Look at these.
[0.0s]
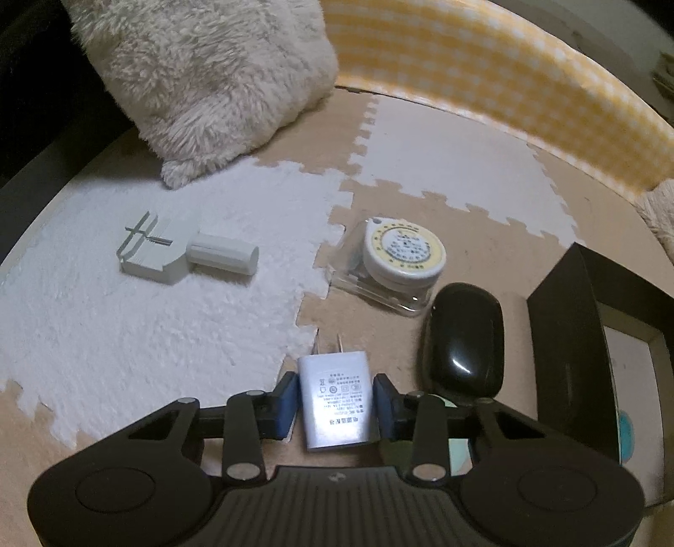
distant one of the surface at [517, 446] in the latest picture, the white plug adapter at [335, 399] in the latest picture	the white plug adapter at [335, 399] in the latest picture
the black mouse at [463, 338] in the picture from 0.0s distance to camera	16 centimeters
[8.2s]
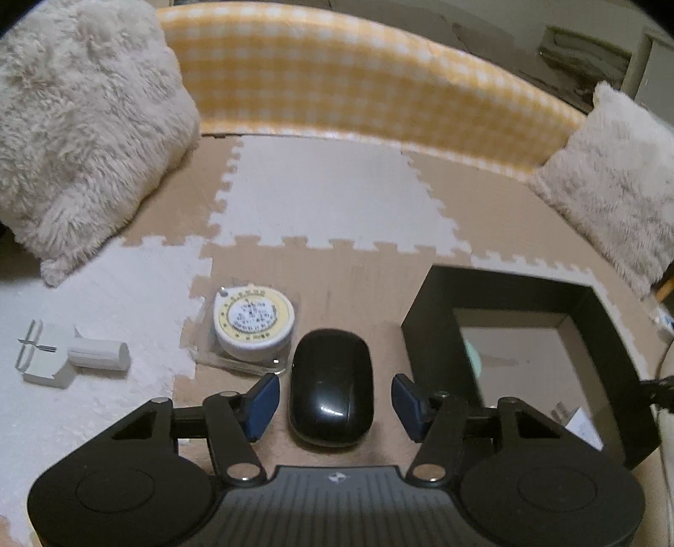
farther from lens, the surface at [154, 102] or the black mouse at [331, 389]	the surface at [154, 102]
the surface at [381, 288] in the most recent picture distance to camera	28 centimeters
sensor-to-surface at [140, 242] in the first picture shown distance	19 centimeters
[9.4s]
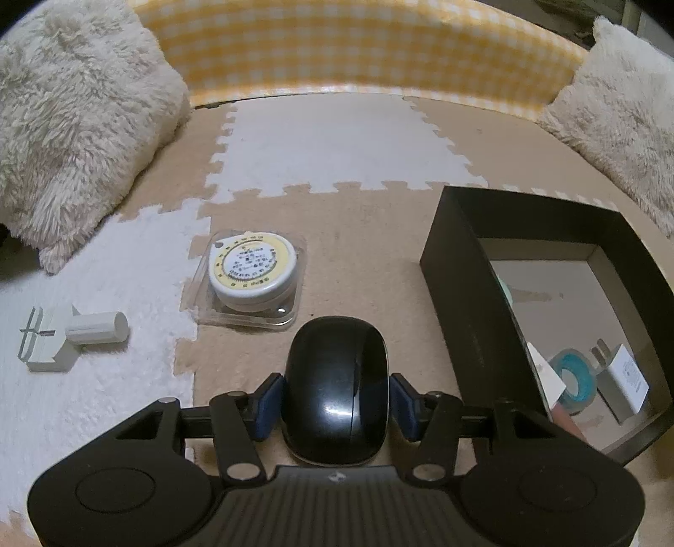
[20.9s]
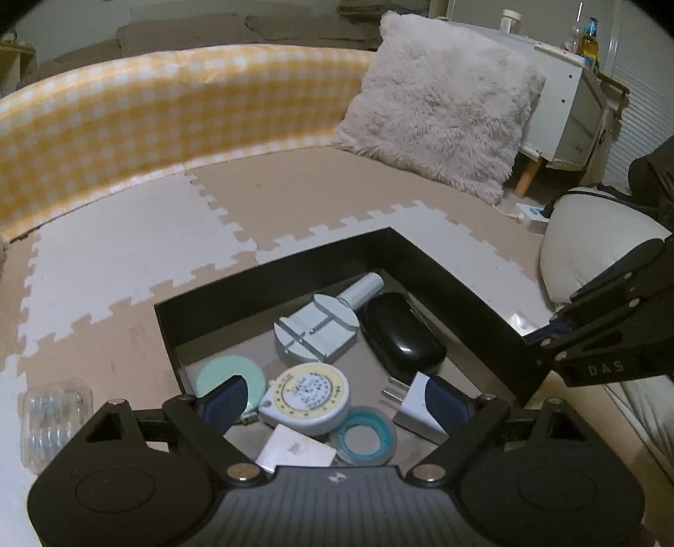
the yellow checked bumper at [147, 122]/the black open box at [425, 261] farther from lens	the yellow checked bumper
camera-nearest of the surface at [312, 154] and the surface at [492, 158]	the surface at [492, 158]
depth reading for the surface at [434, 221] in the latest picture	43 centimeters
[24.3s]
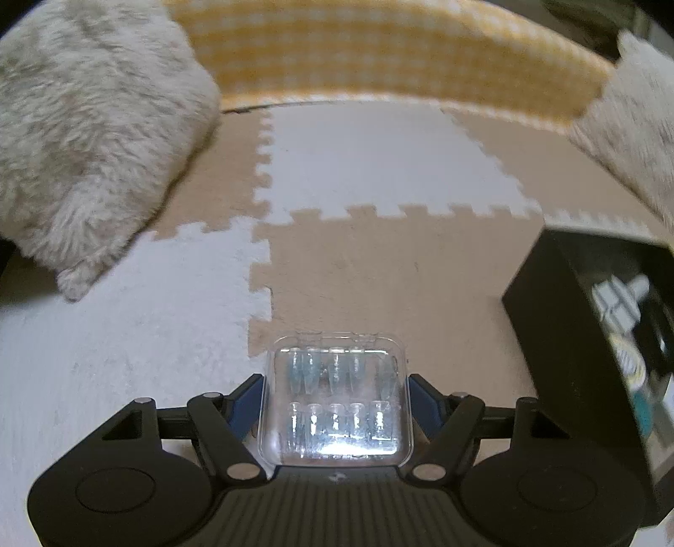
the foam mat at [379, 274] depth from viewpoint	21 centimeters
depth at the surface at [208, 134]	33 centimeters
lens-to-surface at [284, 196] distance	26 centimeters
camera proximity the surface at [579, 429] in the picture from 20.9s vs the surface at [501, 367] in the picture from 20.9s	the surface at [579, 429] in the picture from 20.9s
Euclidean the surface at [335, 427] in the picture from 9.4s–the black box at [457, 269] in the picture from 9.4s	11 centimeters
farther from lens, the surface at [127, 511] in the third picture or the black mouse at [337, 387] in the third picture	the black mouse at [337, 387] in the third picture
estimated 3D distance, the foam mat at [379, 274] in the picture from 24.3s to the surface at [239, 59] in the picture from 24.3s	39 centimeters
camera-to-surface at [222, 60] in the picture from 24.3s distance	32 centimeters
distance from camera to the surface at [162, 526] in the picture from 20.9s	4 centimeters
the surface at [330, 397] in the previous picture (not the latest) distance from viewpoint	19 centimeters
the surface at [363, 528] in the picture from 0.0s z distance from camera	5 centimeters
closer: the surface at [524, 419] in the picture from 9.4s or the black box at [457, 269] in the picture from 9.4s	the surface at [524, 419] in the picture from 9.4s
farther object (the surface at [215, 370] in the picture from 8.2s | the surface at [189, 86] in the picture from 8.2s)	the surface at [189, 86] in the picture from 8.2s
